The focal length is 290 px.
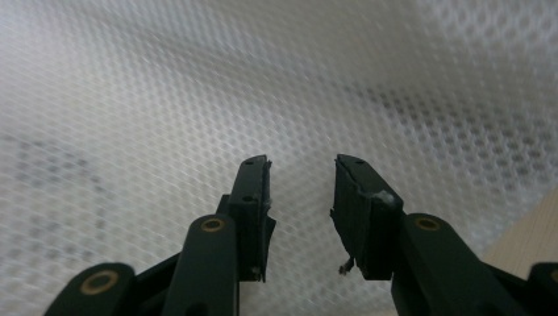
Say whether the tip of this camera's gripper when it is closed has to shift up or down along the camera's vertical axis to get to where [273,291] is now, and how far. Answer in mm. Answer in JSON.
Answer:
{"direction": "down", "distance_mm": 42}

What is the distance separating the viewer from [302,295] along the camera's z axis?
0.102 meters

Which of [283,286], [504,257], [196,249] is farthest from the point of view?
[504,257]

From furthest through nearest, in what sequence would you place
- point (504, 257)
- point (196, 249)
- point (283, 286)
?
point (504, 257), point (283, 286), point (196, 249)

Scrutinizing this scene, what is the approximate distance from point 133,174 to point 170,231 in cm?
4.0

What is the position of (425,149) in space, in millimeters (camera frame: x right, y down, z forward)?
(62, -3, 118)

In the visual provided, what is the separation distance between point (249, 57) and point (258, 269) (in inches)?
4.24

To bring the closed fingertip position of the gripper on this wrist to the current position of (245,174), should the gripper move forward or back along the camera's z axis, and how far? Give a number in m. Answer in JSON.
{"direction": "back", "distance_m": 0.023}

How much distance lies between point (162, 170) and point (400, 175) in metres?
0.104

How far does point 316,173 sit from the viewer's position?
0.378ft

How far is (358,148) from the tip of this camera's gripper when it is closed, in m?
0.028

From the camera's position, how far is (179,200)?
4.66 inches

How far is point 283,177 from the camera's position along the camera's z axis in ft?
0.372

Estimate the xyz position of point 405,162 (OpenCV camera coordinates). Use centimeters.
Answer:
(5.3, 0.2, 11.7)

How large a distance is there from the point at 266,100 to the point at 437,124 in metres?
0.074

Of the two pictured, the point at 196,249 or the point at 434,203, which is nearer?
the point at 196,249

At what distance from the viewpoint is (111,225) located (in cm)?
11.8

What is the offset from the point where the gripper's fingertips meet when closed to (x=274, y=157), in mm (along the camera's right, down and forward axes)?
(-12, -7, 7)

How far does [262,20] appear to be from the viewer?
14.4cm

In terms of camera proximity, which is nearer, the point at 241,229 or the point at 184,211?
the point at 241,229

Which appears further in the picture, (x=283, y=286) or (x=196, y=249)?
(x=283, y=286)

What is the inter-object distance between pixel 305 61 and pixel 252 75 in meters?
0.028

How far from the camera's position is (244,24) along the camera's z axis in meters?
0.145

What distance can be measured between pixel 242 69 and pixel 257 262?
0.102 meters

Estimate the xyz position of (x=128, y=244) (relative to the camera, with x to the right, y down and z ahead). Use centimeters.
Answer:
(-5.6, 3.3, 10.7)

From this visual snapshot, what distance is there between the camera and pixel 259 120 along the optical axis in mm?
129

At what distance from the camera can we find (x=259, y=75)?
5.47 inches
